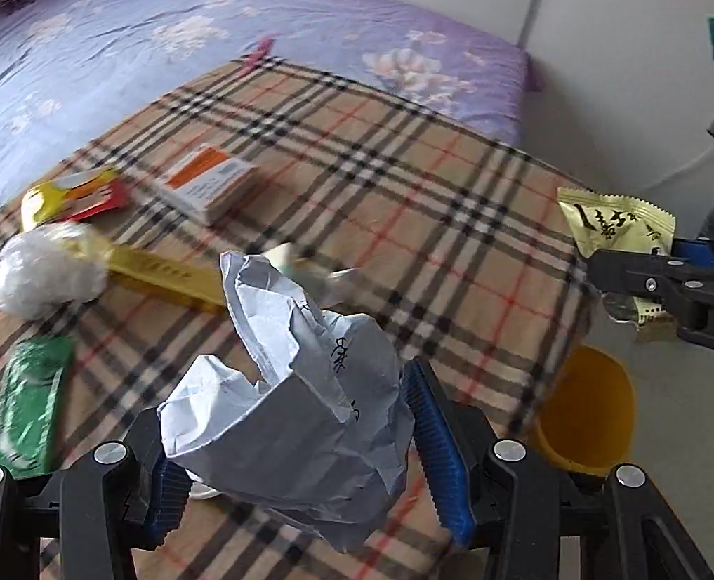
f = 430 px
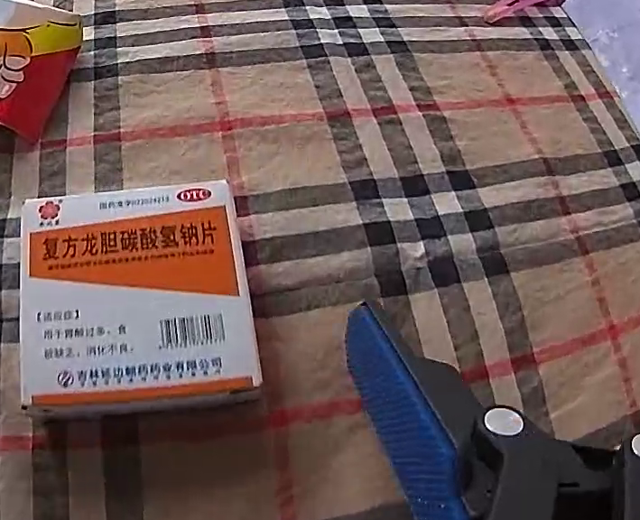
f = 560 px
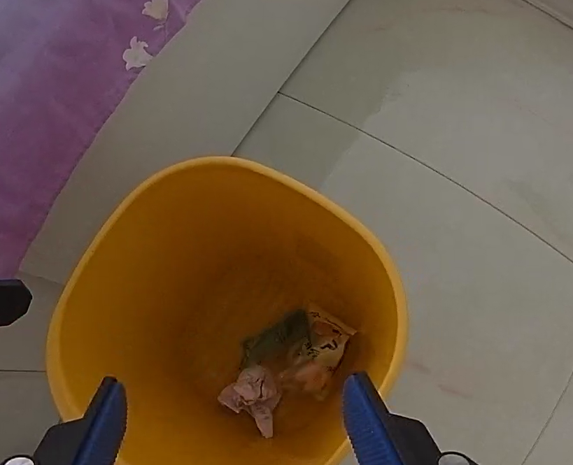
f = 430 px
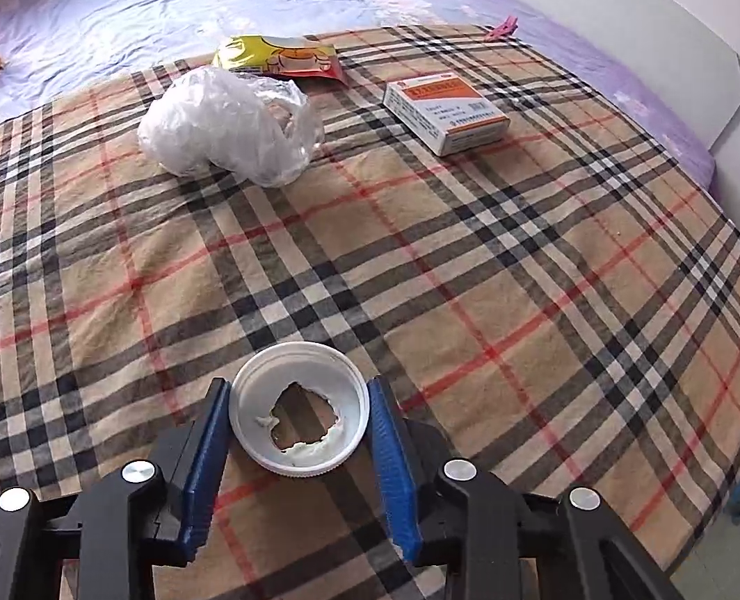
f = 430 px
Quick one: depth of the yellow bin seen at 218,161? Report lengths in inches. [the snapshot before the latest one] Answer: 10.7 inches
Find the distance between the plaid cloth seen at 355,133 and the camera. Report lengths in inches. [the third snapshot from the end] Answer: 6.5 inches
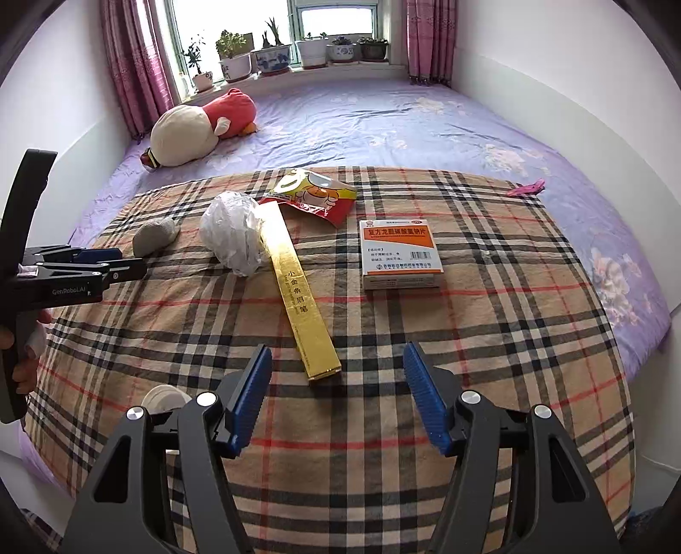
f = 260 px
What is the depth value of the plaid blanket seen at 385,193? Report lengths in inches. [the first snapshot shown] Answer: 10.9 inches
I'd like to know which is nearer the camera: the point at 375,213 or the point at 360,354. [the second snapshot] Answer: the point at 360,354
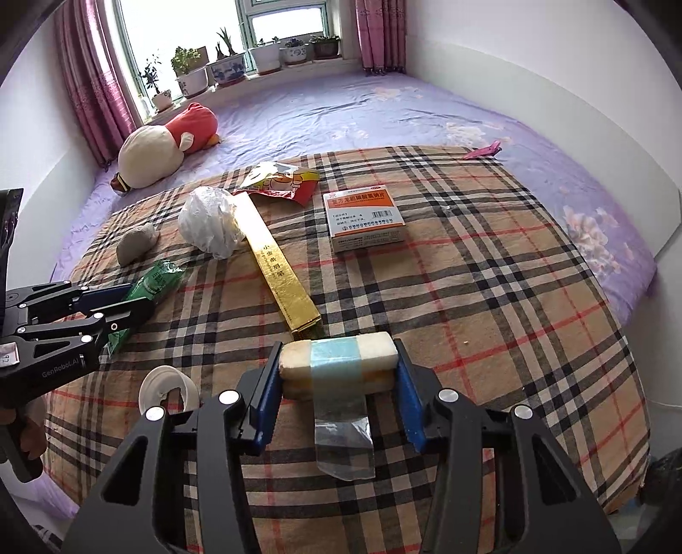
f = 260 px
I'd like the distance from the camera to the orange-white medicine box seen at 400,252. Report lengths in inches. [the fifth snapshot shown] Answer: 6.3 inches
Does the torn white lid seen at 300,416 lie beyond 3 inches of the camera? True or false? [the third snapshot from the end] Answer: true
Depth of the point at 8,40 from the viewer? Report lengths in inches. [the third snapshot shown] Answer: 9.4 inches
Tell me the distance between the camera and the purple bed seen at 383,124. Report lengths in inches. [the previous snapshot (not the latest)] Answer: 36.7 inches
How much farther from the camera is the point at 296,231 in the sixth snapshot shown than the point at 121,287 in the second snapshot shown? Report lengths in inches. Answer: 3.3 inches
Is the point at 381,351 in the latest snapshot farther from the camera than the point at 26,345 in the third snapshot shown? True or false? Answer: false
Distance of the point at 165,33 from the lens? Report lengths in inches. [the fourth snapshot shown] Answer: 28.2 inches
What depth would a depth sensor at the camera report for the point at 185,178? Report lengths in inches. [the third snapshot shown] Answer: 11.3 inches
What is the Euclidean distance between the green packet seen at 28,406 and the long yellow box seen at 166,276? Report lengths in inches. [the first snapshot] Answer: 4.2 inches
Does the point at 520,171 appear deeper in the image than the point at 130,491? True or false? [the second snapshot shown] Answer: true
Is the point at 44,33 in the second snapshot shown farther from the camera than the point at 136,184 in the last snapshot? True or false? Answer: false
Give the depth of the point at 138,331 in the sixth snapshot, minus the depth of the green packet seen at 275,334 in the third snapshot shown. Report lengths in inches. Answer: -11.7 inches
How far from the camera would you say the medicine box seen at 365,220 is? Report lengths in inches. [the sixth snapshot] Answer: 6.7 inches
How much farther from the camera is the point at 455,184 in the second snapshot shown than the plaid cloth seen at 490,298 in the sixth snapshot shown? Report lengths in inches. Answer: 0.9 inches
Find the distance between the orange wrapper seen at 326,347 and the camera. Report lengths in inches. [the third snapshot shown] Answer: 16.2 inches
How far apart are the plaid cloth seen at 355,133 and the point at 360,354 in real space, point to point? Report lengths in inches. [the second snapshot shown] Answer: 3.0 inches
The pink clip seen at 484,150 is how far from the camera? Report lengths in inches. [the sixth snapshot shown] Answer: 10.7 inches
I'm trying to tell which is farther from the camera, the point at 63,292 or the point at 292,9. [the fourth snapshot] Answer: the point at 292,9
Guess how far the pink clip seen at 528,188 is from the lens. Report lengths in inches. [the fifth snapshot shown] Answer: 9.6 inches
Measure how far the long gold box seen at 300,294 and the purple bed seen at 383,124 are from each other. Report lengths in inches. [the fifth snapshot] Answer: 40.9 inches
